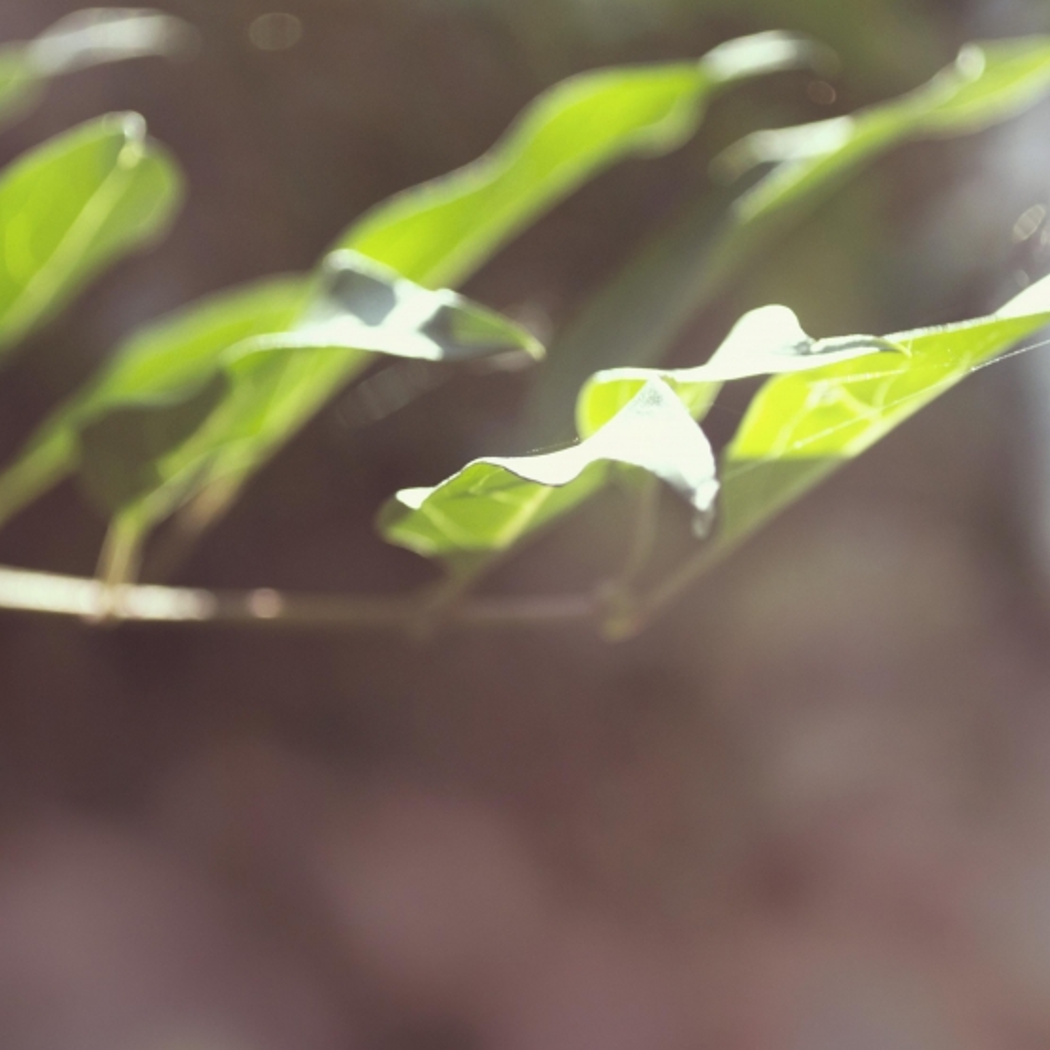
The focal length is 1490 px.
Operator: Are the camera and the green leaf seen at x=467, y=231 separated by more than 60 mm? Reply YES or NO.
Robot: YES
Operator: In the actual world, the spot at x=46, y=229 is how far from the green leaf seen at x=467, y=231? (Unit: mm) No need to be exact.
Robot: 29
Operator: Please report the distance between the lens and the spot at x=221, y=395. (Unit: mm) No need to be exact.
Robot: 93
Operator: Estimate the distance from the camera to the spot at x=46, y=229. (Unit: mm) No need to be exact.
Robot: 102
